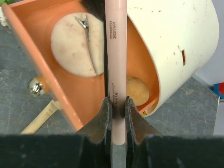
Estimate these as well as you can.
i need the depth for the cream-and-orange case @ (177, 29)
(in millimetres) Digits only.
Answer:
220
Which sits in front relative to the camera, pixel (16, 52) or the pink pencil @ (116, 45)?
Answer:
pink pencil @ (116, 45)
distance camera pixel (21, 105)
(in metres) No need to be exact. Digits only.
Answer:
0.36
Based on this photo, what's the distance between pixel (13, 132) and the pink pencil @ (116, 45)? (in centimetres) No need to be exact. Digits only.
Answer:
33
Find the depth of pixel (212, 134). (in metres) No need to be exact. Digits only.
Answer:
0.56
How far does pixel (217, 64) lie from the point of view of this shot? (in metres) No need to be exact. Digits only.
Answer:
0.50
